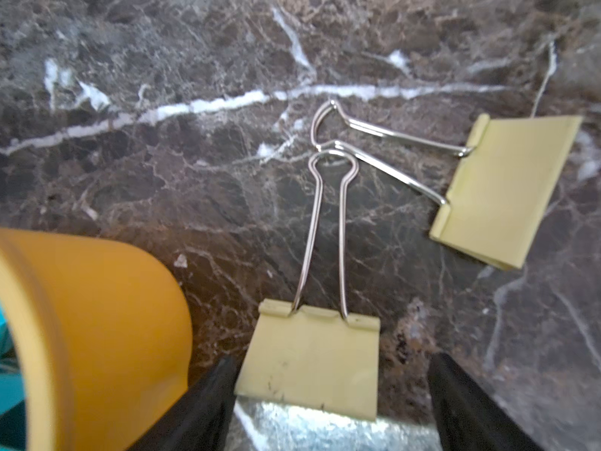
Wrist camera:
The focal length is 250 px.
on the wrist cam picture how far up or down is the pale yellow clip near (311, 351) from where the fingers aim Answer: Looks like 4 millimetres up.
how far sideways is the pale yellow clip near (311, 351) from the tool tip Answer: It's 8 millimetres to the left.
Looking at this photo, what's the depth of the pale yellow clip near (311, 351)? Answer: It's 97 millimetres away.
